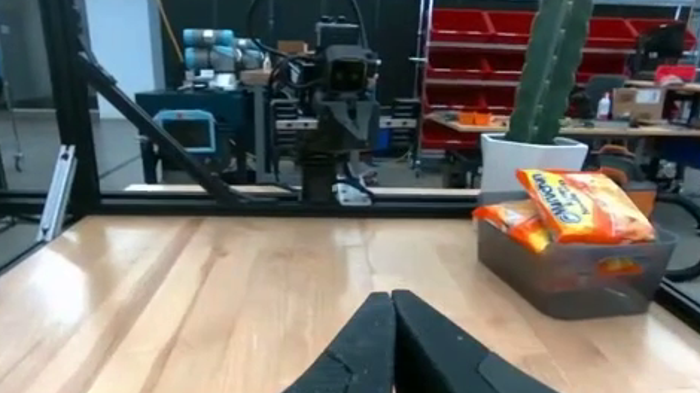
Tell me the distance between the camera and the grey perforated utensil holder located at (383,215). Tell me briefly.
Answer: I can't spot any grey perforated utensil holder.
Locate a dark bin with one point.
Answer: (574,280)
